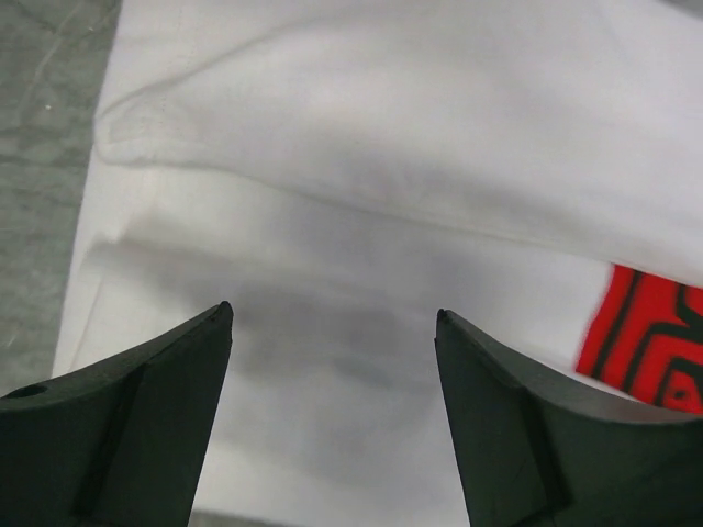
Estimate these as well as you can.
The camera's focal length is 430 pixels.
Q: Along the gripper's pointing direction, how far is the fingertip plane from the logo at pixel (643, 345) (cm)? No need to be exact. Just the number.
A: 2
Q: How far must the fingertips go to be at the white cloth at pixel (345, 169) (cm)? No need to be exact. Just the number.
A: 6
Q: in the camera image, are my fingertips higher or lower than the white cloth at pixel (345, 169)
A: Lower
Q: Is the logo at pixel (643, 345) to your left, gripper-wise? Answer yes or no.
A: No
